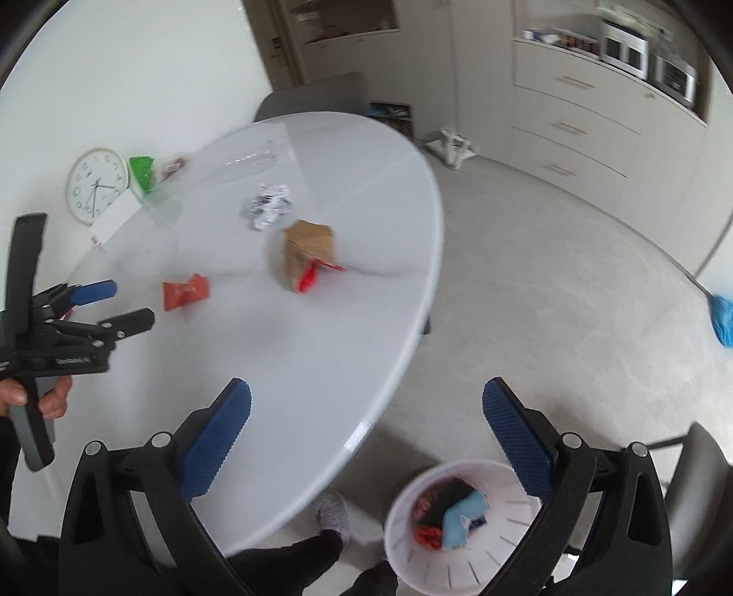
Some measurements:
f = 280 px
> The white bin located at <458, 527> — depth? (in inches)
approx. 16.5 in
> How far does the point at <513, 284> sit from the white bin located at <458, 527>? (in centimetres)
approx. 100.4 cm
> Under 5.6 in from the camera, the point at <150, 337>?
no
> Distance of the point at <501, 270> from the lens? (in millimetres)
approx. 1176 mm
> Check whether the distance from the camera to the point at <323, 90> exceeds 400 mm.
yes
